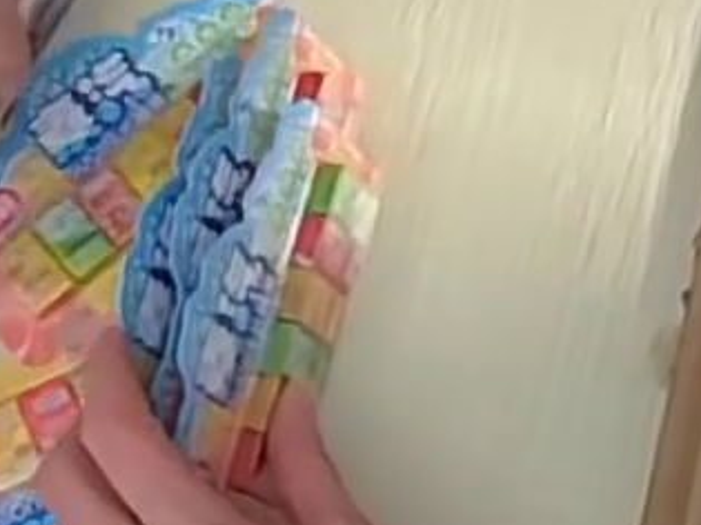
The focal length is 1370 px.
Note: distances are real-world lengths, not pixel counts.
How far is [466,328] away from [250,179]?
3.49 inches

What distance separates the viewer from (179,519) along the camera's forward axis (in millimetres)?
332

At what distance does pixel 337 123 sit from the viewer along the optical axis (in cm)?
43.2

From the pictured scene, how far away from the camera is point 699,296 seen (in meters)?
0.45

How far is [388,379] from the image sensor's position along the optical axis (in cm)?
43.4

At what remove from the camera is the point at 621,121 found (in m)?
0.47

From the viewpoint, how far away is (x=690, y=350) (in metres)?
0.44

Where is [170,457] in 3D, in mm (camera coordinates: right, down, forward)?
(-45, 49, 340)

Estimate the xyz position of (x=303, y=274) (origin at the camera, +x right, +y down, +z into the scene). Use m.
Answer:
(-0.014, 0.004, 0.415)

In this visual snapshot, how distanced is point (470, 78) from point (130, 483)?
7.84 inches

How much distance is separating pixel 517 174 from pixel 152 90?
123 millimetres

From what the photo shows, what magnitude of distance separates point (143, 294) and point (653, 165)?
18.3 centimetres

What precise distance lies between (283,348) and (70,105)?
12.0 centimetres

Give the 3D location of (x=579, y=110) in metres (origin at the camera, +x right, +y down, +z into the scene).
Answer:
(0.073, -0.050, 0.468)

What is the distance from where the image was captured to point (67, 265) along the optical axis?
43.4cm

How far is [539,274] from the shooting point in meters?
0.45

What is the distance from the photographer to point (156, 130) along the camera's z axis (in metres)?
0.45
